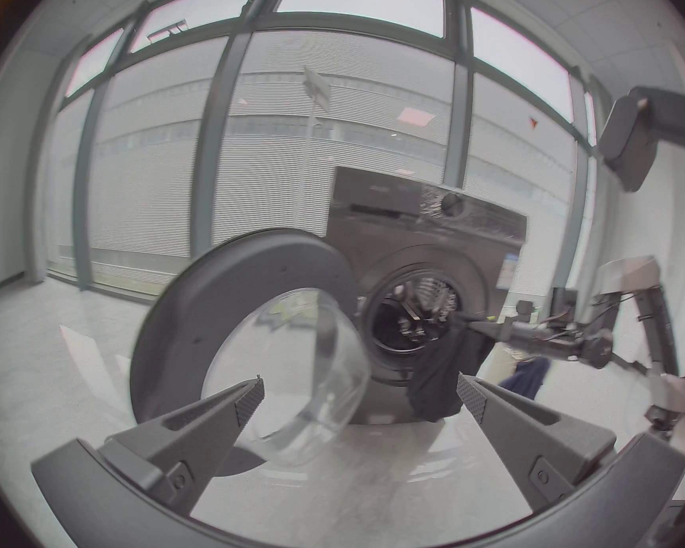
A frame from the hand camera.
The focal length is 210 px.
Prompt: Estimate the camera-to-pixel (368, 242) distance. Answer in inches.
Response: 18.9 inches

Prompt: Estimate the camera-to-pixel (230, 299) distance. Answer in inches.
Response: 8.1 inches

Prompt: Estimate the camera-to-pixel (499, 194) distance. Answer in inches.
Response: 45.0 inches

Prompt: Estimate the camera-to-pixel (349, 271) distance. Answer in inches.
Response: 15.6 inches

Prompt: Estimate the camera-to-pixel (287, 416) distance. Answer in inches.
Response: 13.8 inches

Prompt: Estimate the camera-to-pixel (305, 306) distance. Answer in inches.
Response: 12.3 inches

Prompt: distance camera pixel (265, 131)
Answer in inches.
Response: 40.8 inches

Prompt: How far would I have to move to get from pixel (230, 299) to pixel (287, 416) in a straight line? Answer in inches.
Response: 11.5 inches

